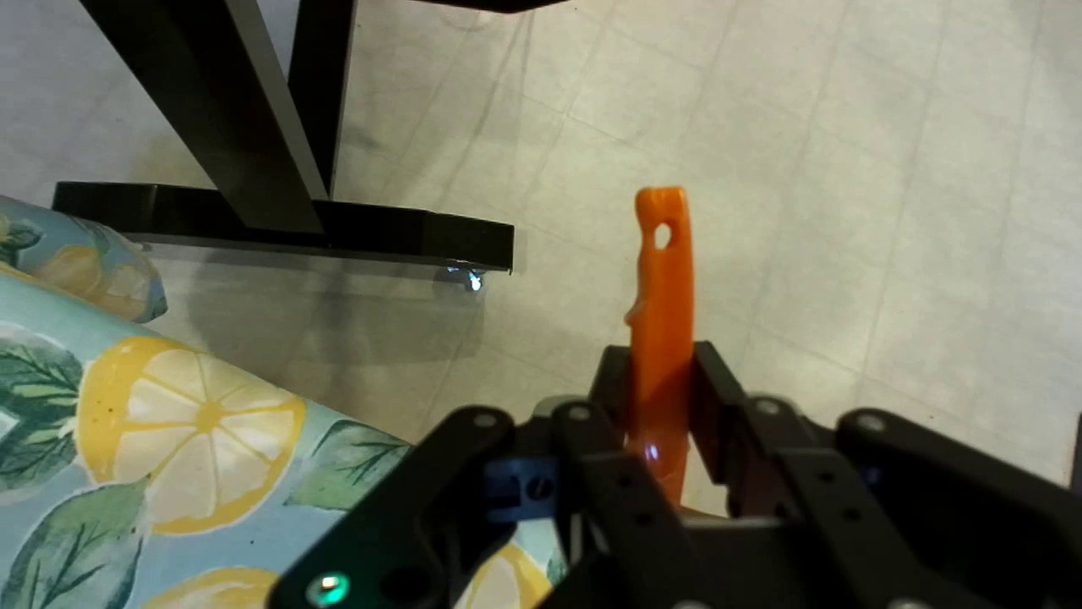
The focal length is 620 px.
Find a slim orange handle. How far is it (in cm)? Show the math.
Pixel: (663, 312)
Endpoints: (631, 345), (693, 346)
Apparent size = sqrt((693 - 631)^2 + (346 - 345)^2) = 62 px
True size: about 1.6 cm
Depth = focal length * true size / apparent size = 620 * 1.6 / 62 = 16.0 cm
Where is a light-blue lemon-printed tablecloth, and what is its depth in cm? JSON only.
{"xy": [203, 424], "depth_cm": 21.8}
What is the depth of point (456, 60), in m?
1.171
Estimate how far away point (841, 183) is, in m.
1.235
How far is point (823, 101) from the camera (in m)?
1.284
